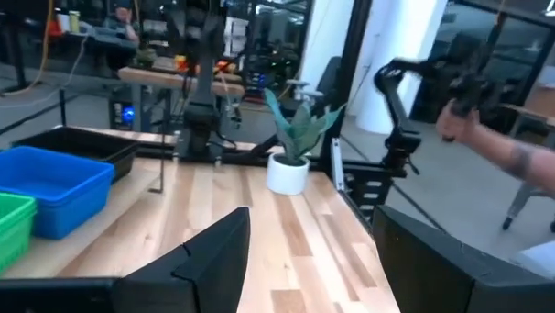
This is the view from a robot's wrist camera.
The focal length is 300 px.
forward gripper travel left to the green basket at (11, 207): 0.209 m.
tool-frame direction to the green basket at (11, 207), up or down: Down.
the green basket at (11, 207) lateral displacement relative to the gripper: 0.330 m to the left.
